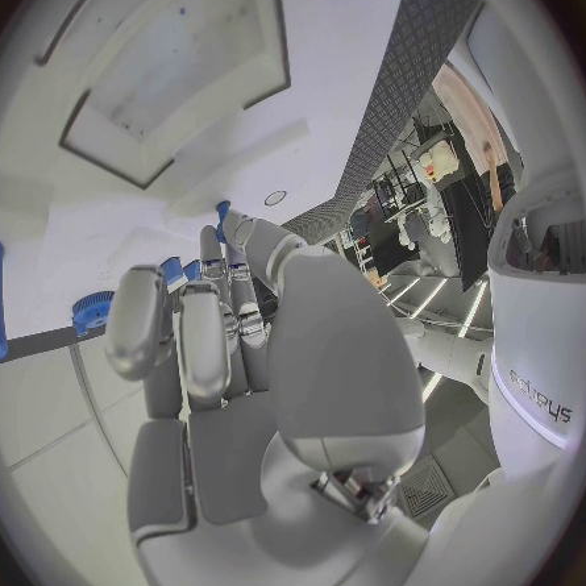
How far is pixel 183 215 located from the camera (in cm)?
10.6

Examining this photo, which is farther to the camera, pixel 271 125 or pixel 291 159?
pixel 291 159

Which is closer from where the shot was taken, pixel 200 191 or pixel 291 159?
pixel 200 191

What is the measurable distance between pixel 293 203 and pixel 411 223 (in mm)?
2187

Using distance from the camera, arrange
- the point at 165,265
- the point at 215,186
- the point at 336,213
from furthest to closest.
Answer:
the point at 336,213, the point at 165,265, the point at 215,186

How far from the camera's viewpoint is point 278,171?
12.4 centimetres

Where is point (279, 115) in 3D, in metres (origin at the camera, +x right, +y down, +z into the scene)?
(-0.006, -0.075, 0.075)

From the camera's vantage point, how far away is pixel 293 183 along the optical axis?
156 mm

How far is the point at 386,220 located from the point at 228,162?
2.33 m

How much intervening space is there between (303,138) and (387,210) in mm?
2447

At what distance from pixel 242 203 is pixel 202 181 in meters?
0.05

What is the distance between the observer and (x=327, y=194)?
23.2 centimetres

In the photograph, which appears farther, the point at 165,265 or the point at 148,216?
the point at 165,265

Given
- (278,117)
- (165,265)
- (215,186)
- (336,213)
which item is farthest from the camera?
(336,213)

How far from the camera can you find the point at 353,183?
24.7cm

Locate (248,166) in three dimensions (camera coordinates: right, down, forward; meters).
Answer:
(-0.027, -0.064, 0.098)

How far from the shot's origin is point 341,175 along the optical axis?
198mm

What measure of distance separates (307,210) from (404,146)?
2121mm

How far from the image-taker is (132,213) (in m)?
0.08

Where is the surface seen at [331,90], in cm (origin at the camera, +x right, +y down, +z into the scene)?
(2.4, -9.2, 7.4)

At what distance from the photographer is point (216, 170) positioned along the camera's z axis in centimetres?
8.6

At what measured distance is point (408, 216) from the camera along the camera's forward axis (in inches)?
72.46

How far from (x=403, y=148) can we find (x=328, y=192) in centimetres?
212.1
